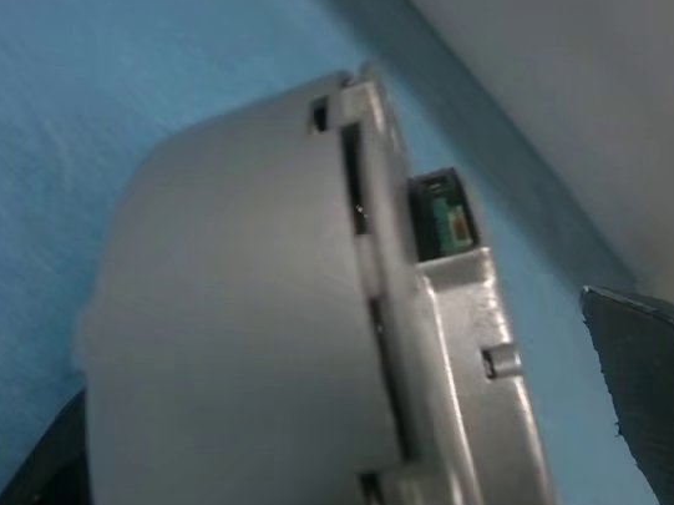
Q1. Now determine: the point at column 242, row 72 or the point at column 318, row 125, which is farther from the camera?
A1. the point at column 242, row 72

Q2. For this image, determine the depth of the round silver-grey lid located at column 452, row 365.
A2. 5.9 cm

Q3. What distance is the point at column 318, row 233 from the camera at?
A3. 6.3 cm

Q4. Which sits in front relative to the camera, the point at column 608, row 301 or the point at column 403, row 8?
A4. the point at column 608, row 301

